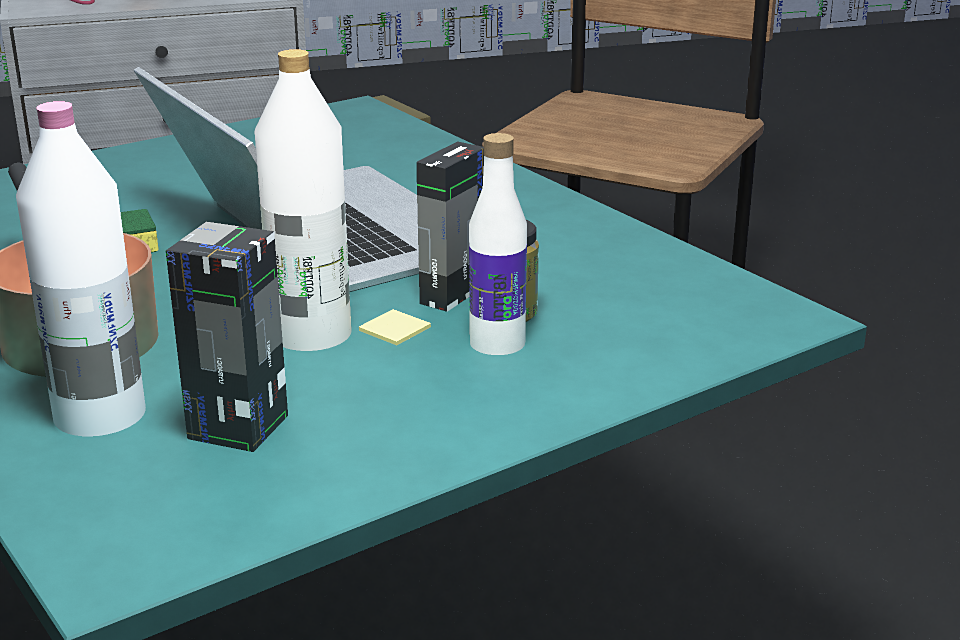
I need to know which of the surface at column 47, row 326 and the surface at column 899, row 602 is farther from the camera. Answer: The surface at column 899, row 602, by depth.
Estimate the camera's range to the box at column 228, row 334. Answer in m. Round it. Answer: It's about 1.2 m away.
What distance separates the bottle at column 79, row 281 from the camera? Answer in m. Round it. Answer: 1.2 m or so.
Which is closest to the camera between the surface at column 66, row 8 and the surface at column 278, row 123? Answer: the surface at column 278, row 123
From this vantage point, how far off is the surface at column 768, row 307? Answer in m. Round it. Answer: Around 1.5 m.
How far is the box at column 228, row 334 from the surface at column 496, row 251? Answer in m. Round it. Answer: Just about 0.3 m.
